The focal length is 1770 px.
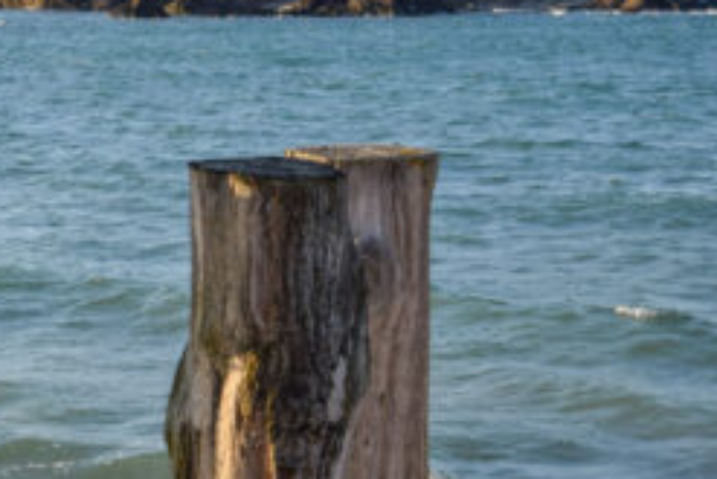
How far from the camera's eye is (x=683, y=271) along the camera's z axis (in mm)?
14395

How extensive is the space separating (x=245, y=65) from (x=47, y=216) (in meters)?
25.3

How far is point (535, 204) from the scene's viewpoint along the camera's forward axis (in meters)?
18.4

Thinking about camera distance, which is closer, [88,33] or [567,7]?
[88,33]

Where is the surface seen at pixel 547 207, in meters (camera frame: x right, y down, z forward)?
(1.91, -0.33, 18.18)

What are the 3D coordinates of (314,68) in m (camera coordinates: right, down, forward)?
(-1.01, -3.98, 41.10)

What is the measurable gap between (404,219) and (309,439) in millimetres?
643

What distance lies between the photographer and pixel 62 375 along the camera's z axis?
33.9 ft

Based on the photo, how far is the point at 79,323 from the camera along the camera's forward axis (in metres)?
11.8

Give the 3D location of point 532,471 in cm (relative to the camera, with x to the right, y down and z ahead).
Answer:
(83, 111, 866)

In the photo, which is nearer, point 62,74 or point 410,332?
point 410,332

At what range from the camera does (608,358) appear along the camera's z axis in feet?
36.4

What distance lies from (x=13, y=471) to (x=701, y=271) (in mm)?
7506

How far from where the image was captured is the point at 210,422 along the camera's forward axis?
3.43 metres

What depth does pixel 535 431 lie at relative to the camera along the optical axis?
943cm

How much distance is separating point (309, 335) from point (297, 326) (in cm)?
3

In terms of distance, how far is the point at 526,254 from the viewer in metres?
15.2

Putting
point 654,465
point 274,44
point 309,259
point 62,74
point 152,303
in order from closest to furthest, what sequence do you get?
1. point 309,259
2. point 654,465
3. point 152,303
4. point 62,74
5. point 274,44

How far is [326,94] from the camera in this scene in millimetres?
34181

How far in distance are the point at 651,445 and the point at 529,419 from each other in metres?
0.72

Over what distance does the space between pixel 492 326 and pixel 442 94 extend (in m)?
22.1

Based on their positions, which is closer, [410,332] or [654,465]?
[410,332]

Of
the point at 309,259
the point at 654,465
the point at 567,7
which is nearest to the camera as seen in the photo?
the point at 309,259
